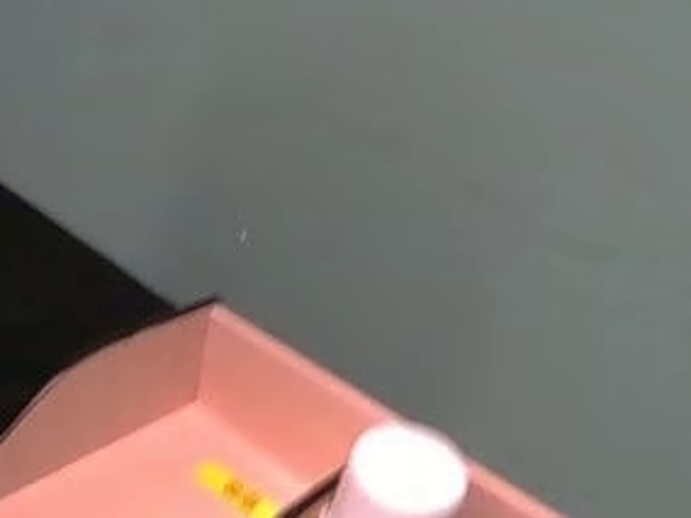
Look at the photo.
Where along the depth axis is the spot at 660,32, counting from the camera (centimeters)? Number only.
43.6
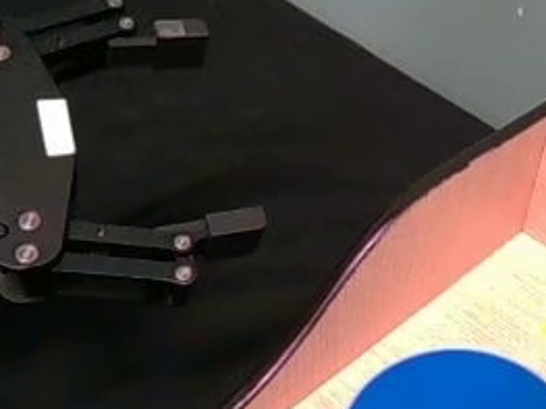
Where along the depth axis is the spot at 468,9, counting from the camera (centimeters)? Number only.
48.7
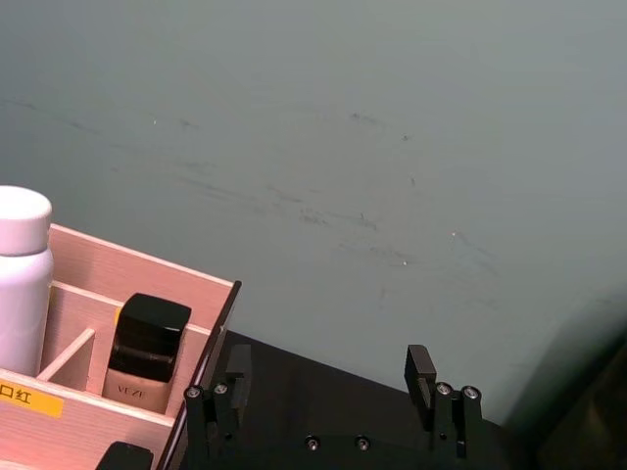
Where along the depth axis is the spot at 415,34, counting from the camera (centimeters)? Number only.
36.9
